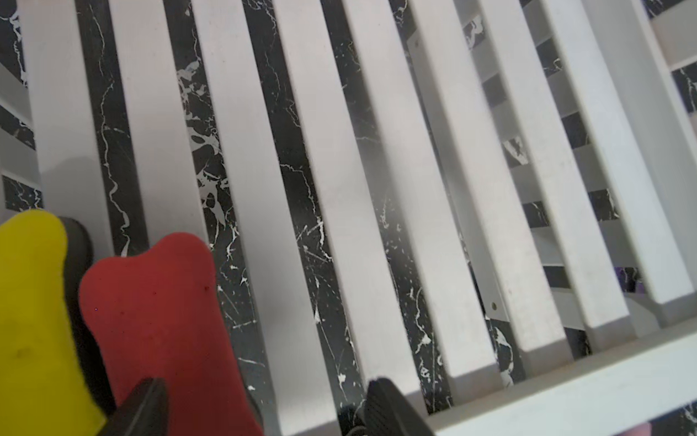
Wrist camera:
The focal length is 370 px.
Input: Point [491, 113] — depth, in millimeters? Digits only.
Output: 175
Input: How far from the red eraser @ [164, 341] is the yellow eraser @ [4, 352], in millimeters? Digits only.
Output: 40
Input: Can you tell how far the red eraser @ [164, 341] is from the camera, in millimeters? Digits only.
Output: 95
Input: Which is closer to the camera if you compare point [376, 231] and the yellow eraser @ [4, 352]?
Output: yellow eraser @ [4, 352]
